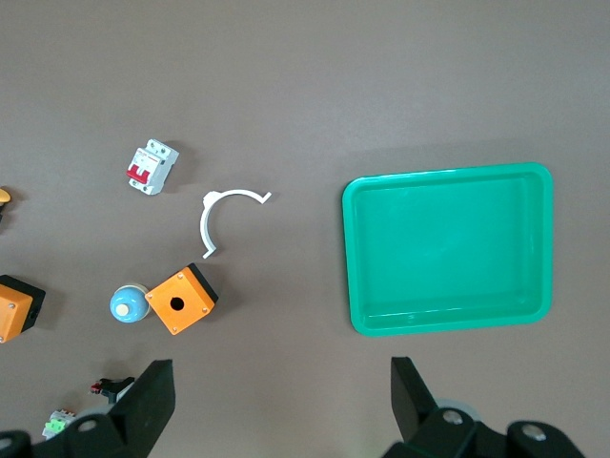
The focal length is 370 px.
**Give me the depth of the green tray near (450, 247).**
61 centimeters

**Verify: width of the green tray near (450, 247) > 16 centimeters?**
Yes

